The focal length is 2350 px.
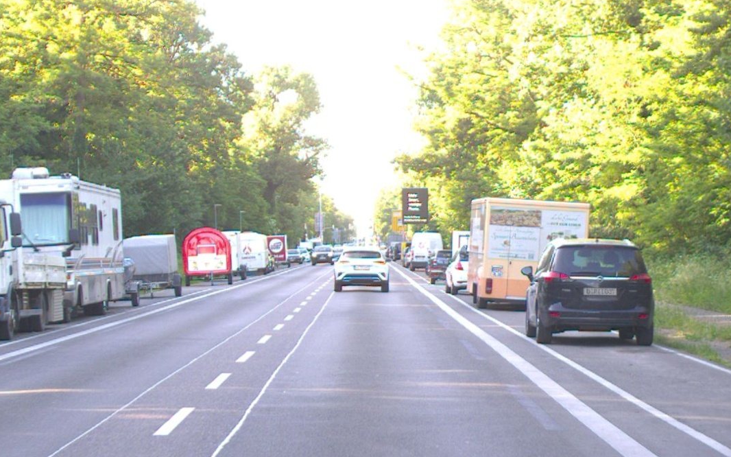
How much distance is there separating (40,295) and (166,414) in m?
22.0

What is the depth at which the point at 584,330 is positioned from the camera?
122 feet

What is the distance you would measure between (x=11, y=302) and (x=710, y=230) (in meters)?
38.8

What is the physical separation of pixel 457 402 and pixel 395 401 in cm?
62

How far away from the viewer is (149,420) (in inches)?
785

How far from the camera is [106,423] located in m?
20.2

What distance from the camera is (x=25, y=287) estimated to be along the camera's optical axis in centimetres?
4069

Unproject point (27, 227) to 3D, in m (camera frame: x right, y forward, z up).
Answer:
(-5.98, 41.66, 0.02)

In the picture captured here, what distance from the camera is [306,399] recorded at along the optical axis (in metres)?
23.1

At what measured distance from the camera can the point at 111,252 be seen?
53367 mm

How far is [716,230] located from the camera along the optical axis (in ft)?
247

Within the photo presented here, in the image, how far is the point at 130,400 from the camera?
75.6 ft

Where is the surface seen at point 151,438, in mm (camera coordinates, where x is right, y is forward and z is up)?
(-1663, 18317, -1627)

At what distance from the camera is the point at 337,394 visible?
23788mm

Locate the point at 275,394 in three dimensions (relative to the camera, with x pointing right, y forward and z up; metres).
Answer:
(-0.91, 23.88, -1.67)
